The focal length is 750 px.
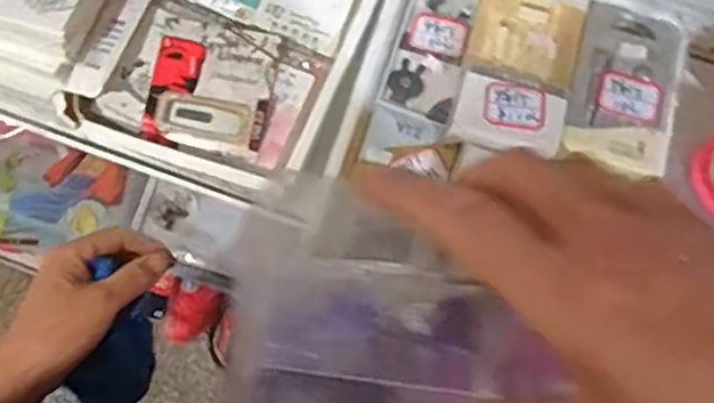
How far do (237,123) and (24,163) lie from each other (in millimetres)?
439

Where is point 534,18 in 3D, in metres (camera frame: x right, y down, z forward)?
(0.148, -0.157, 0.650)

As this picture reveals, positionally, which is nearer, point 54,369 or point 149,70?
point 54,369

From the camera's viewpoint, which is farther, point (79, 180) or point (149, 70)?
point (79, 180)

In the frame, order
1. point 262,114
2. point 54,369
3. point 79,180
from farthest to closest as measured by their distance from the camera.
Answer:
point 79,180 > point 262,114 > point 54,369

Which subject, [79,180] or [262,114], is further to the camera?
[79,180]

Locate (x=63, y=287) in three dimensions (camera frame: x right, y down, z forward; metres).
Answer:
(-0.190, 0.055, 0.469)

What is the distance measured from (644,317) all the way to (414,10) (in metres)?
0.500

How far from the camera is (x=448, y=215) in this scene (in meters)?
0.231

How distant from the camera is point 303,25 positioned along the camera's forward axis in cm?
63.2

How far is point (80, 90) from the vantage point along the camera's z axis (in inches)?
22.39

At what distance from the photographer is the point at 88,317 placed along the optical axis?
466 mm

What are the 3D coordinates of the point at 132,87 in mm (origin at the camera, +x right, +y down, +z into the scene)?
(-190, -96, 607)

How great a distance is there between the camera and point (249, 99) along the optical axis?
23.87 inches

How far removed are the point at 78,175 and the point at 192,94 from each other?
0.382 metres

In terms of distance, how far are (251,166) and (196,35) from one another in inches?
4.76

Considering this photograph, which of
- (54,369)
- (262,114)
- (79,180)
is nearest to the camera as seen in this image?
(54,369)

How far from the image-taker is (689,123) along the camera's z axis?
2.271 feet

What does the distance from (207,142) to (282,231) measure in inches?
3.71

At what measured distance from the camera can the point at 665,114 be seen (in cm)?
62.9

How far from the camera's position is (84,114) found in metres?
0.588

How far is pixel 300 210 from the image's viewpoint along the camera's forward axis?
607 mm

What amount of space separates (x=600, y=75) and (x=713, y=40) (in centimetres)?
15.5
